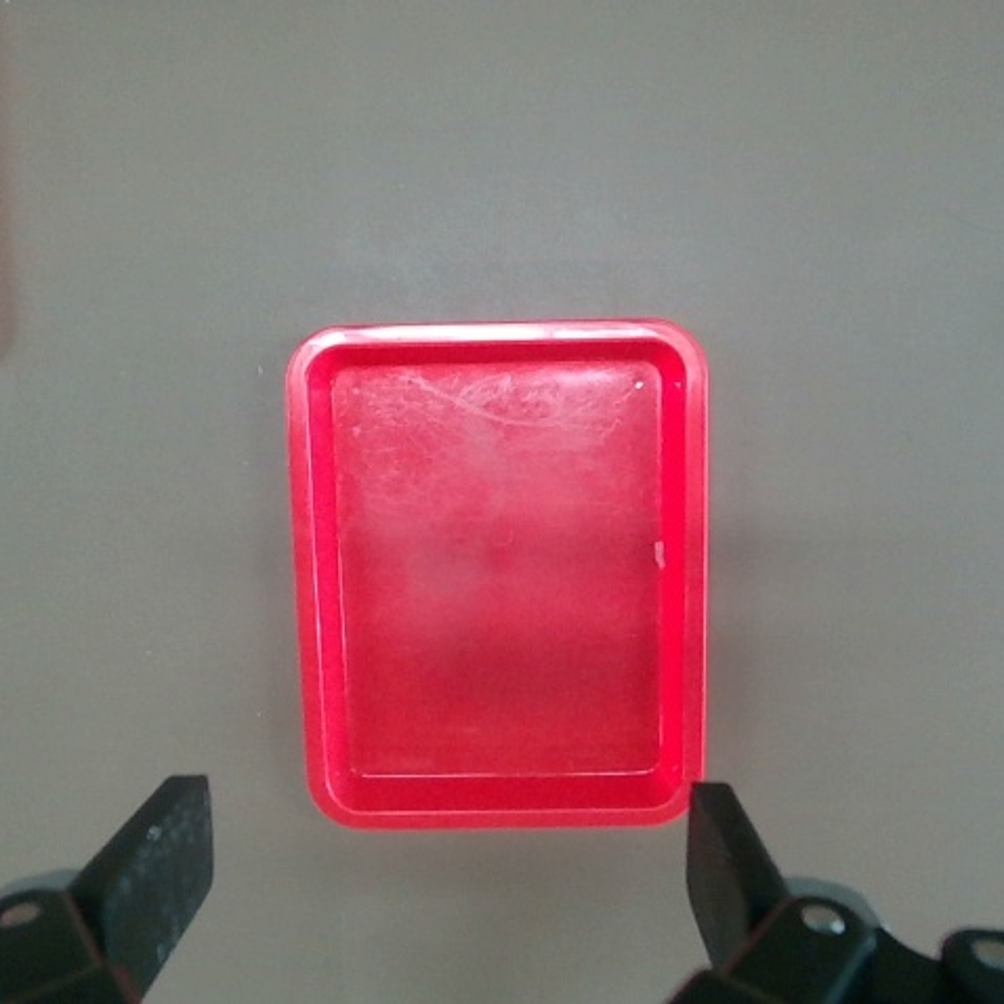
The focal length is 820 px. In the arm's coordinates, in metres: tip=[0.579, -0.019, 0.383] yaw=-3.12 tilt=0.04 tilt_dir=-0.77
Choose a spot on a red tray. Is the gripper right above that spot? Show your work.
Red tray: pixel (494, 576)
Where the gripper would land: (504, 539)
Gap right in the picture ≈ -0.008 m
Gap up in the picture ≈ -0.025 m
Picture right, in the arm's axes = (cos(yaw), sin(yaw)) = (cos(-3.12), sin(-3.12)) = (-1.000, -0.022)
Picture up, in the arm's axes = (-sin(yaw), cos(yaw)) = (0.022, -1.000)
Move = gap right × picture right + gap up × picture up = -0.008 × (-1.000, -0.022) + (-0.025) × (0.022, -1.000) = (0.007, 0.025) m
New position = tip + move = (0.579, -0.019) + (0.007, 0.025) = (0.586, 0.006) m
Length of the move = √(0.007² + 0.025²) = 0.026 m
Lined up (within 0.02 m)? 0.026 ≥ 0.02, so no
